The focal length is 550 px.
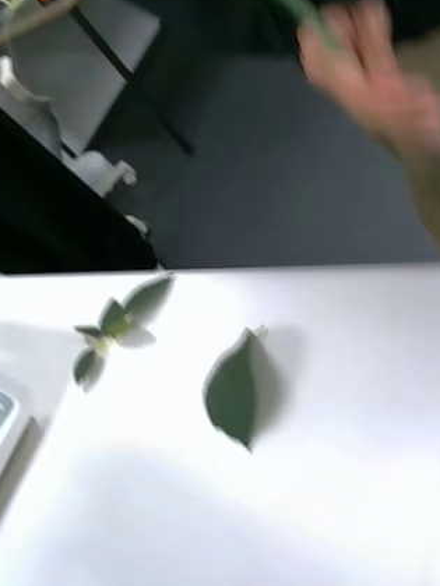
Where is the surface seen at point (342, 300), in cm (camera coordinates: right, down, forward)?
(10.8, 0.7, 48.9)

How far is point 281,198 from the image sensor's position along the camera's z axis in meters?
1.78

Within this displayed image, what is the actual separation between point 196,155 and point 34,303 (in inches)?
60.24

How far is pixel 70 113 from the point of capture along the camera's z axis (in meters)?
2.71

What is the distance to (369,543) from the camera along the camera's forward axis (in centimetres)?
36.7

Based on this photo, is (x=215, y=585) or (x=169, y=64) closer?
(x=215, y=585)

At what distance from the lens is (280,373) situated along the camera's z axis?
484mm

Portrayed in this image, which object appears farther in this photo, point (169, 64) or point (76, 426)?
point (169, 64)

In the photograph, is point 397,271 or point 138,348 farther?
point 138,348

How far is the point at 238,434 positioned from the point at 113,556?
0.515ft

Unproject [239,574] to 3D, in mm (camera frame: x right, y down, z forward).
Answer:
(15, 211, 403)

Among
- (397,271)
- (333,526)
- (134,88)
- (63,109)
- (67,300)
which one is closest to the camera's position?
(333,526)

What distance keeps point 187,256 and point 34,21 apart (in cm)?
97.5

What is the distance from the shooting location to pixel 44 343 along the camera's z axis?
2.354 feet

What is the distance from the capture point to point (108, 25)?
2.83 m

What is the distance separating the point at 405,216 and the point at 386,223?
5.2 cm

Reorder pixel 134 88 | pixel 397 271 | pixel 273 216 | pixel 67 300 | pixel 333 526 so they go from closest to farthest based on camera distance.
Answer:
pixel 333 526 → pixel 397 271 → pixel 67 300 → pixel 273 216 → pixel 134 88

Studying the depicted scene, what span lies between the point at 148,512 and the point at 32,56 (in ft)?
8.34

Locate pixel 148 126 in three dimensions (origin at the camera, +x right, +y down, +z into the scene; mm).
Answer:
(-333, -776, 2574)

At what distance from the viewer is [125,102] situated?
287.8cm

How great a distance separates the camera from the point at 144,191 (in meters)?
2.27

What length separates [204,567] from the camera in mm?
422

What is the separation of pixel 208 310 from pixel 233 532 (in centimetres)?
23.0
